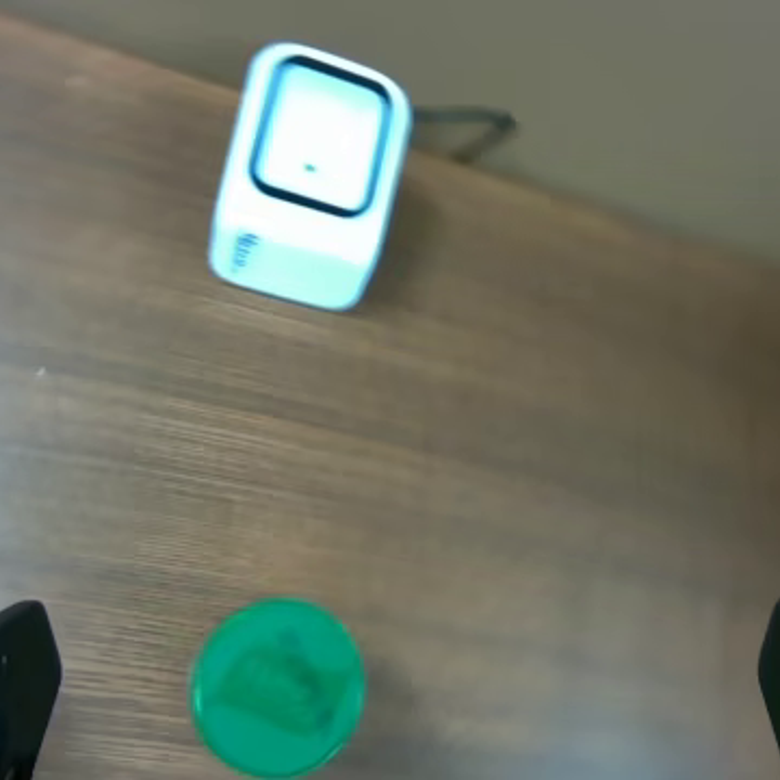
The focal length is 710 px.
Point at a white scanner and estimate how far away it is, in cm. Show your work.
Location: (317, 150)
Edges: (282, 296), (339, 60)
Size in pixels = sqrt((339 - 282)^2 + (296 - 60)^2) = 243 px
Physical size: about 13.9 cm
Distance = focal length * physical size / size in pixels = 710 * 13.9 / 243 = 40.6 cm
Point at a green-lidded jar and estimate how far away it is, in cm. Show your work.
Location: (278, 664)
Edges: (191, 687), (365, 687)
Size in pixels = 365 - 191 = 174 px
Physical size: about 6.6 cm
Distance = focal length * physical size / size in pixels = 710 * 6.6 / 174 = 26.9 cm
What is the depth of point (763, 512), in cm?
49.0
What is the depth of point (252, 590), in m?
0.361
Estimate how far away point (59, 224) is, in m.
0.407
